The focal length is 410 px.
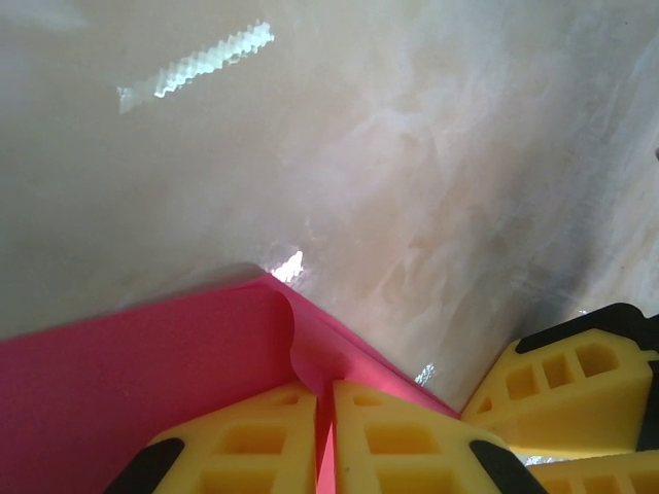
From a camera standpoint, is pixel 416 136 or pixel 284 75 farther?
pixel 416 136

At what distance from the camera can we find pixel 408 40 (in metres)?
0.081

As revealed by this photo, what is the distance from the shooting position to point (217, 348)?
0.239 ft

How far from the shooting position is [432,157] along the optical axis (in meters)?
0.096

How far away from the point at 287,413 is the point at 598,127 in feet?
0.480

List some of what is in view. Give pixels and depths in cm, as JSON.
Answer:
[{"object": "glossy worktop", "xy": [412, 154], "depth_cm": 9.1}]

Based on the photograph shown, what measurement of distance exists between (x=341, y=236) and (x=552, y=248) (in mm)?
103

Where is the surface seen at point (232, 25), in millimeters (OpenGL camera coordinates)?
(-14, 34, -61)

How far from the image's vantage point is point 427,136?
93mm

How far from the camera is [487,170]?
0.110 metres

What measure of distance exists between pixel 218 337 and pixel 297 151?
0.036 metres

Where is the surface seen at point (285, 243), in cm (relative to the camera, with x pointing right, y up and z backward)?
(-0.7, 0.1, -7.8)

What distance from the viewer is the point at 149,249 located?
0.208 feet

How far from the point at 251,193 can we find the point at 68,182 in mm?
28

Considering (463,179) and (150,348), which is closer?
(150,348)

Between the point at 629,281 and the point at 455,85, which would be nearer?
the point at 455,85

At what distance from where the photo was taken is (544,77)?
0.114m

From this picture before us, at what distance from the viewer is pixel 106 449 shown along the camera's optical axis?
66 millimetres
